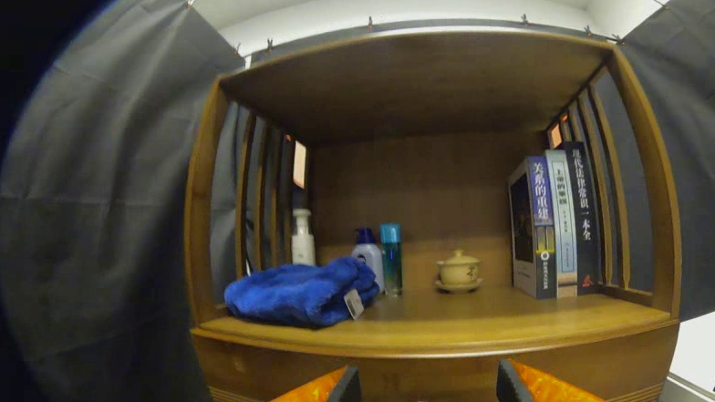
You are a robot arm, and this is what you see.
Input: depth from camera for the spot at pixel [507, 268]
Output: 0.559 m.
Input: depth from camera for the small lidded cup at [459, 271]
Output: 0.498 m.
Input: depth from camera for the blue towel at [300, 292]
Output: 0.333 m.
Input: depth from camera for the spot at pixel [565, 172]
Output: 0.392 m.
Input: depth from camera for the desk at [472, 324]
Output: 0.284 m.
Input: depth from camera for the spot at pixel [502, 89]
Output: 0.443 m.
